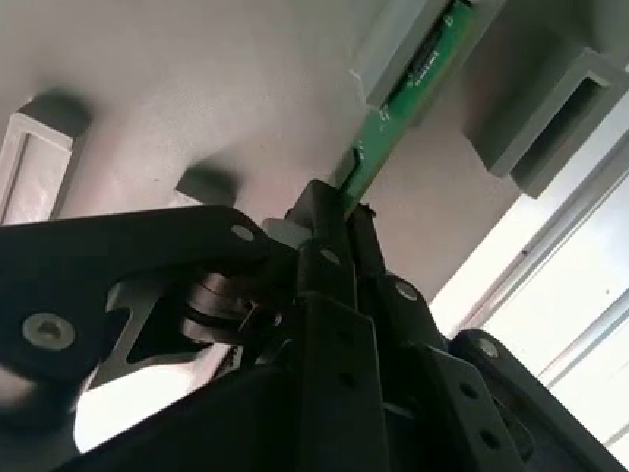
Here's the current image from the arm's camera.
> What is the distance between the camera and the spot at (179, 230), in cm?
approx. 10.8 cm
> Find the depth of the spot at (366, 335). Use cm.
approx. 9.8 cm
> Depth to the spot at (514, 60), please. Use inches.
approx. 6.0 in
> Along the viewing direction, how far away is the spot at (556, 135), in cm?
approx. 14.0 cm
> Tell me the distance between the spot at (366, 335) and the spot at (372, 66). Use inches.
approx. 3.0 in
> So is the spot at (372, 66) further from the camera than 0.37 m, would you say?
no
